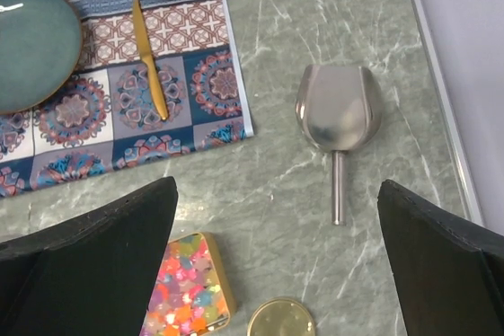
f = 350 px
How far to the side of the end effector does the silver scoop at pixel column 339, row 101 lie? 0.079 m to the right
How far must you still advance to be level with the silver scoop at pixel column 339, row 101? 0.302 m
